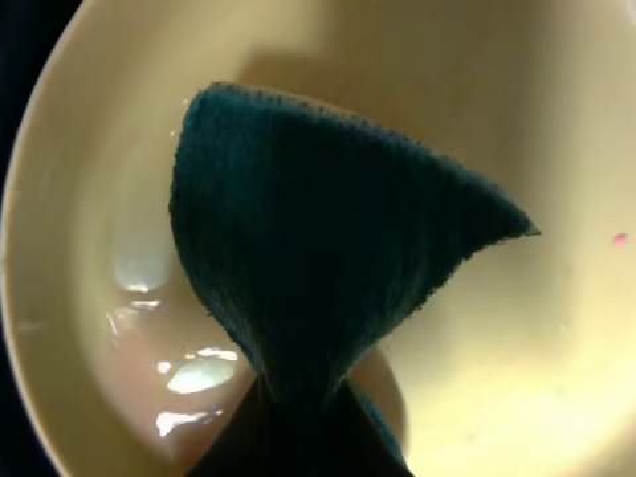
What's the camera's distance to point column 263, row 392, in millimeters? A rough figure will do. Spell it out. seventy-seven millimetres
If I drew a straight line from the dark green sponge near column 310, row 252 to point column 577, row 257, how long would it be, in millimeters? A rough figure will do. Spell it out. eighty-six millimetres
Let me know whether the dark green sponge near column 310, row 252 is farther from the camera than 100 millimetres. Write 1 for yes and 0 for no. 0
How far does point column 627, row 135 lie from the point of view of this shot, in millimeters? A rough figure will do. Spell it out. one hundred sixteen millimetres
